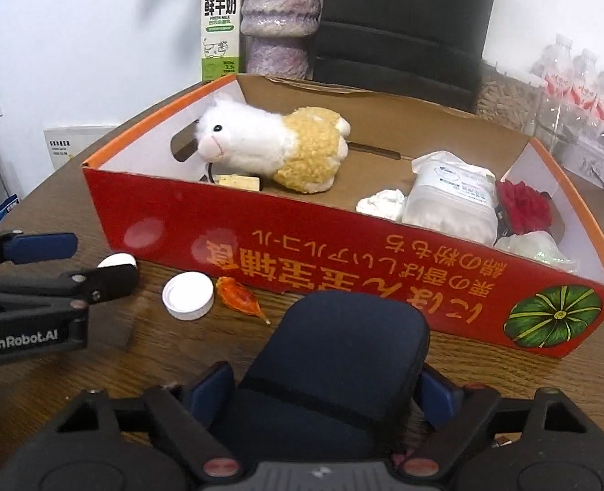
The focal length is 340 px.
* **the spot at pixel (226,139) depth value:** 9.5 in
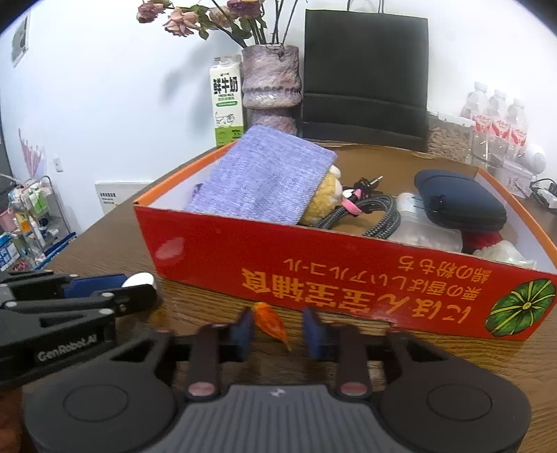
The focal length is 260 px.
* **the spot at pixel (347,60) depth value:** 15.6 in
